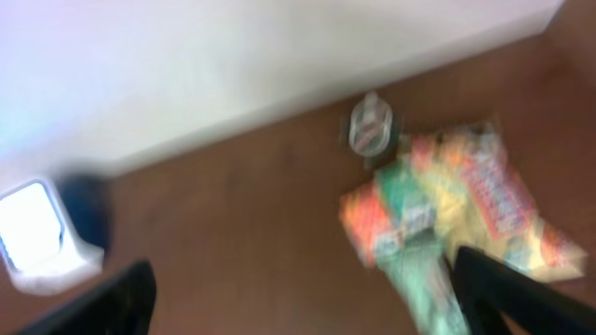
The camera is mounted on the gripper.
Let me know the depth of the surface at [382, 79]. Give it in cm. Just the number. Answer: 46.9
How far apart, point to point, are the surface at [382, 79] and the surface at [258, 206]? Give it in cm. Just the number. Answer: 27.1
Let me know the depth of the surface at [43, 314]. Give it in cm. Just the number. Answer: 42.3
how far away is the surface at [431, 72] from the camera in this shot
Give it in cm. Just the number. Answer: 47.0
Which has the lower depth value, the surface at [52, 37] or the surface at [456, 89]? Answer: surface at [52, 37]
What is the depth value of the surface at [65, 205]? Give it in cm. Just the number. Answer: 41.3
